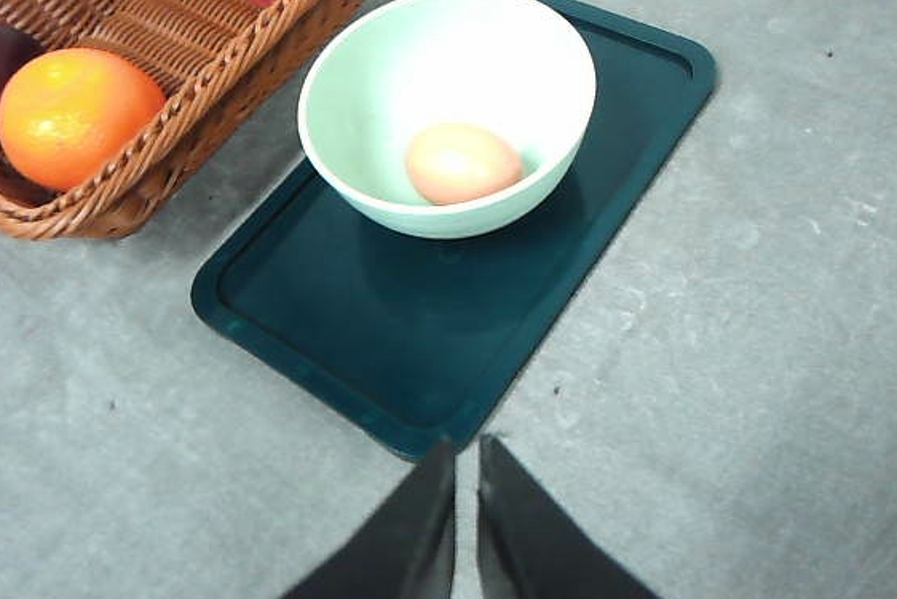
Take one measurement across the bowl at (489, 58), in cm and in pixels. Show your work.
Physical size ≈ 12.8 cm
Opposite edges: (299, 112), (591, 112)
Size in the image = 591 - 299 = 292 px
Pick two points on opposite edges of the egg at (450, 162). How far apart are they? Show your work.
Physical size ≈ 5.0 cm
Opposite edges: (407, 173), (511, 147)
Size in the image = sqrt((511 - 407)^2 + (173 - 147)^2) = 107 px
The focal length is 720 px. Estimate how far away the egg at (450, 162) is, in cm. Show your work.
Distance = focal length * physical size / size in the image = 720 * 5.0 / 107 = 33.6 cm
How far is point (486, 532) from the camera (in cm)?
10.5
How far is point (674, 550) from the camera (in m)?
0.278
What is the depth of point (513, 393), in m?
0.316
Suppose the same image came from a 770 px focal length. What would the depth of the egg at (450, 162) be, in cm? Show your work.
Distance = focal length * physical size / size in the image = 770 * 5.0 / 107 = 36.0 cm
